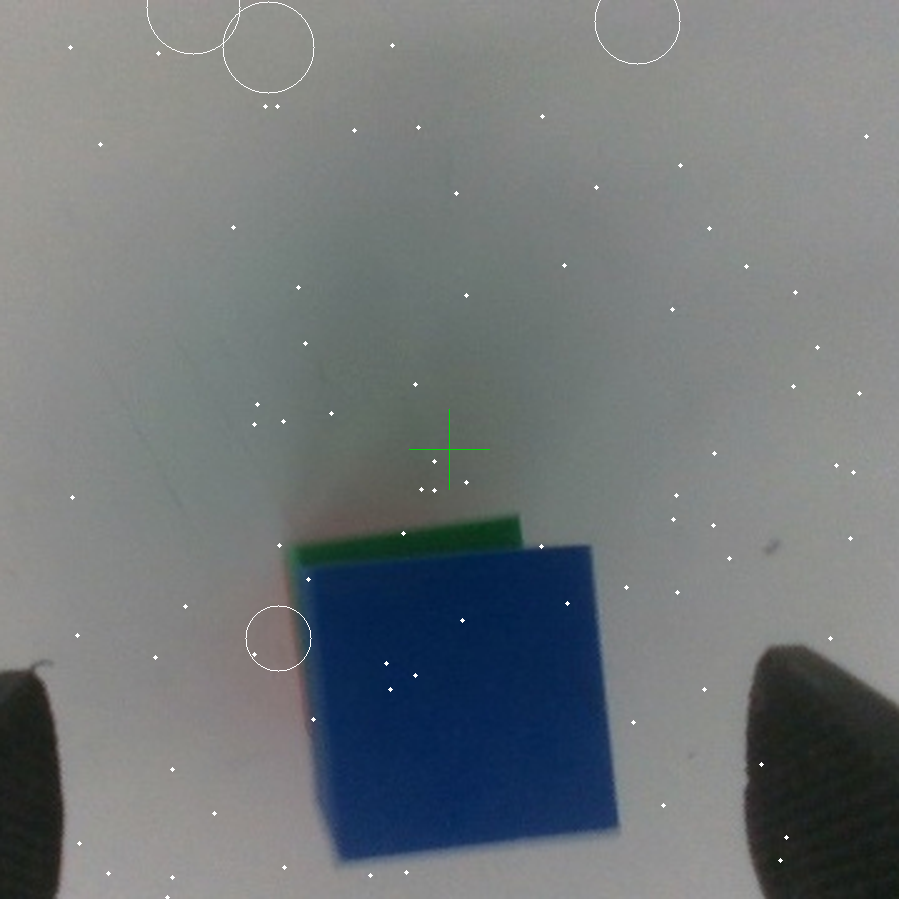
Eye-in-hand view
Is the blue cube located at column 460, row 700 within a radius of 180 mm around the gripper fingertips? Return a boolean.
true

